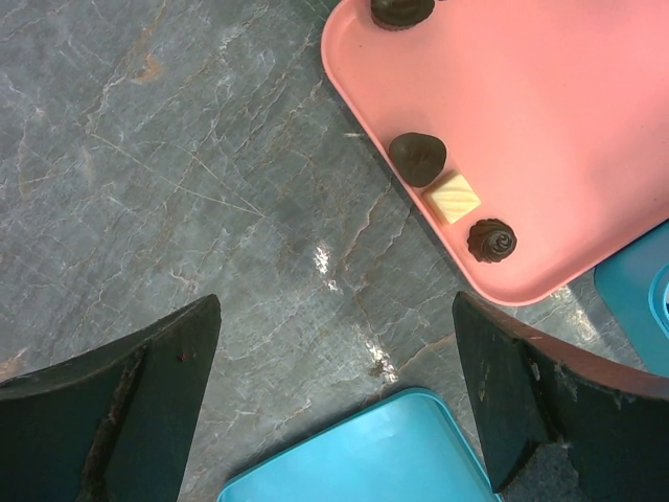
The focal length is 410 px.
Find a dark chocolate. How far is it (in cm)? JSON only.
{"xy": [416, 154], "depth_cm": 24.3}
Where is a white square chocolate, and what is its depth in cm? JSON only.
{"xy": [454, 199], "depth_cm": 24.8}
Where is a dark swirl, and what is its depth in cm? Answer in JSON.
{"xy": [491, 241], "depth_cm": 25.1}
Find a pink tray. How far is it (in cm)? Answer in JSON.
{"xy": [541, 94], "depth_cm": 25.2}
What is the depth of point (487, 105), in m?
0.254
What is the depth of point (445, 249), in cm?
27.1
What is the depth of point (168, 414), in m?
0.105
